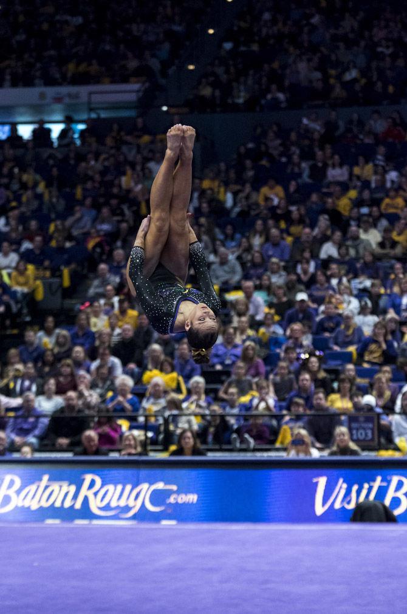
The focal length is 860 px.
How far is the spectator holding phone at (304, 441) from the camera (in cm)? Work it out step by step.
Edges: (286, 454), (319, 454)
True size across the view ≈ 31.6 cm
Size in pixels = 319 - 286 = 33 px
Distance from the camera = focal length · true size / size in pixels = 860 · 31.6 / 33 = 823.5 cm
